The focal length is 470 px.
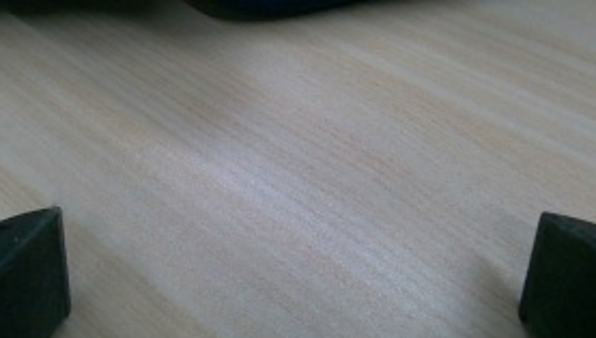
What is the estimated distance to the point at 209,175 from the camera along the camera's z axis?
112mm

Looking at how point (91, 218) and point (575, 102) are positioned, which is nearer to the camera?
point (91, 218)

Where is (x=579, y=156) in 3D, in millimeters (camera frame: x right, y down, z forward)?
(70, -3, 125)

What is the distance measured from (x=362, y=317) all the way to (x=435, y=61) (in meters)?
0.075

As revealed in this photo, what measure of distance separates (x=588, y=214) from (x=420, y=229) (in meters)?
0.041

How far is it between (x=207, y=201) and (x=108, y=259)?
0.026 metres

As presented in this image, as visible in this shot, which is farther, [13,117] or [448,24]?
[448,24]

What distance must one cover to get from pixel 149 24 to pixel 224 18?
0.022 meters

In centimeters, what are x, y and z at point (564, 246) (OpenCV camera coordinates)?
(4.2, 1.2, 7.9)

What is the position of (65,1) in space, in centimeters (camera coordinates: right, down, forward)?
(-6.9, -5.0, 13.4)

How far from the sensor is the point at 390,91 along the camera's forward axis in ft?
0.423

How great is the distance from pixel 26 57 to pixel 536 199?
13.7 centimetres

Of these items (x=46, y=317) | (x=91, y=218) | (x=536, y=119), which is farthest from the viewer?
(x=536, y=119)

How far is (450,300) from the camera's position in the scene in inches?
4.09

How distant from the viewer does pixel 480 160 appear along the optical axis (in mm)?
121

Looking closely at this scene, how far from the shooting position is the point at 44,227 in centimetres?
7.3

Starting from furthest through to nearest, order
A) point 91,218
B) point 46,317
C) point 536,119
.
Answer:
1. point 536,119
2. point 91,218
3. point 46,317

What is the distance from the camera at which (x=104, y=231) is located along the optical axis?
0.102m

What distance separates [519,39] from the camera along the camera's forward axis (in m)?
0.142

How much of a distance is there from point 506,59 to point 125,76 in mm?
105

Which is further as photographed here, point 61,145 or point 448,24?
point 448,24

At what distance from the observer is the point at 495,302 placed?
105 millimetres

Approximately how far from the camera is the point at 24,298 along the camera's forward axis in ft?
0.216
